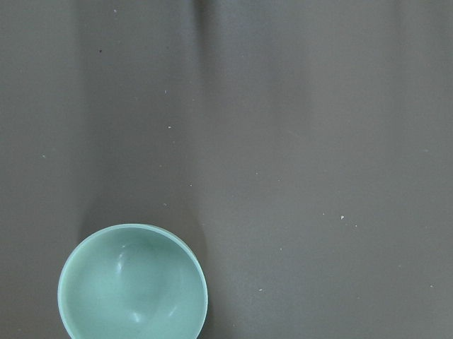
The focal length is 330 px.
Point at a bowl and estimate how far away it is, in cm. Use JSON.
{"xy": [132, 282], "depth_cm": 34.4}
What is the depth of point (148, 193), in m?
0.34
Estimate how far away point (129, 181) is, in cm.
34.4
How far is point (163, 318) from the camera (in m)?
0.34
